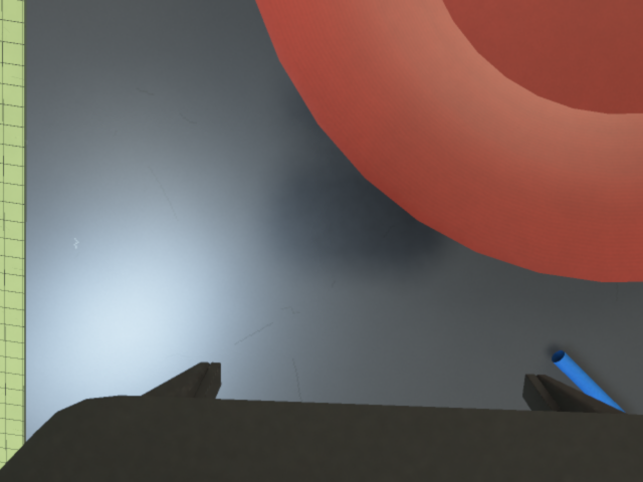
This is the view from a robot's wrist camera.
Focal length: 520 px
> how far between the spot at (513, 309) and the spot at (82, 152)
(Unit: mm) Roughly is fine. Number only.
149
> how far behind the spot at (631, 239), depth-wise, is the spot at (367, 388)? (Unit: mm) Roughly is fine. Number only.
31
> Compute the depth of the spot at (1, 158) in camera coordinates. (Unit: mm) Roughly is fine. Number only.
883
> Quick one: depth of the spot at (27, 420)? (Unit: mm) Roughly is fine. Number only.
188
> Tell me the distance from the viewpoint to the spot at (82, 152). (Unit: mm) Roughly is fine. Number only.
164
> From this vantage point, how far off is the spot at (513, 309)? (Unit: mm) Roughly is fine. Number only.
172
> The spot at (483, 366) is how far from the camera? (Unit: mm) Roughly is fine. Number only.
177
